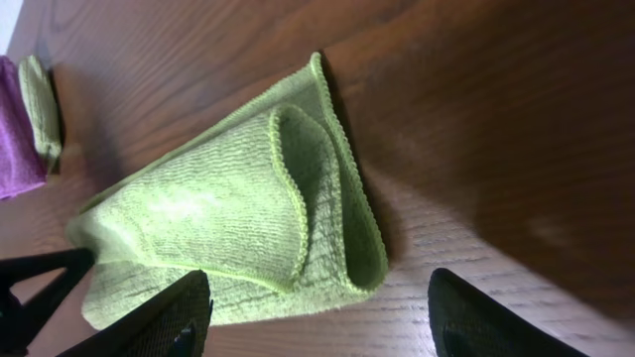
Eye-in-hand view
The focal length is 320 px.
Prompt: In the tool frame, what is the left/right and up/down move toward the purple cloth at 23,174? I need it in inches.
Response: 13.4 inches left / 3.1 inches down

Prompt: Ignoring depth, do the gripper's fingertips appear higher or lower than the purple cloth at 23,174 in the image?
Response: lower

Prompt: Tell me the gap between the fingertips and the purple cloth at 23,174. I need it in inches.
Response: 17.2 inches

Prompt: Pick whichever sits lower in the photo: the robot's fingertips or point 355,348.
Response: point 355,348

